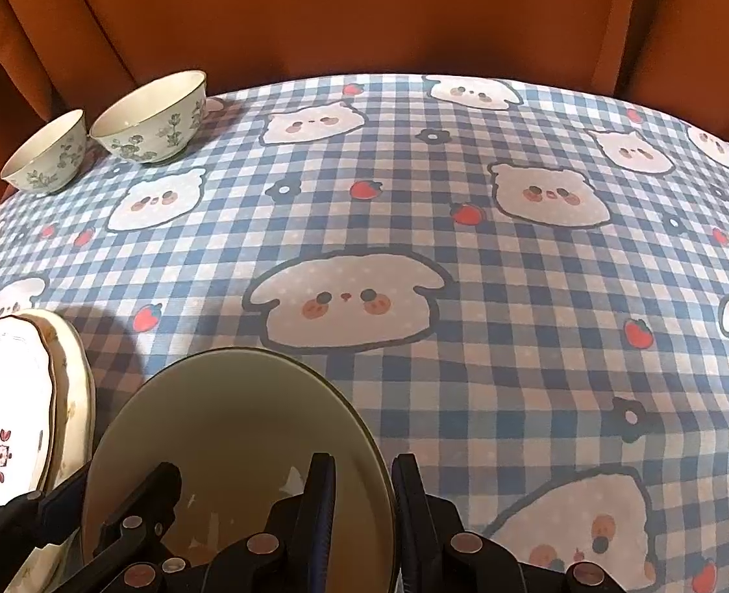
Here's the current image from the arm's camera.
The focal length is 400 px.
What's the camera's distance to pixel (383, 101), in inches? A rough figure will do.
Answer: 16in.
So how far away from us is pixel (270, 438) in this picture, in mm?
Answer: 119mm.
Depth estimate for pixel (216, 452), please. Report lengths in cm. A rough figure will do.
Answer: 12cm.
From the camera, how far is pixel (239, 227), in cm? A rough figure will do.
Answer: 29cm.
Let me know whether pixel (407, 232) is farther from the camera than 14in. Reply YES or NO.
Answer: NO.
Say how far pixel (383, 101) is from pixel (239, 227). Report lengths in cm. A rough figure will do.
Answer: 22cm.
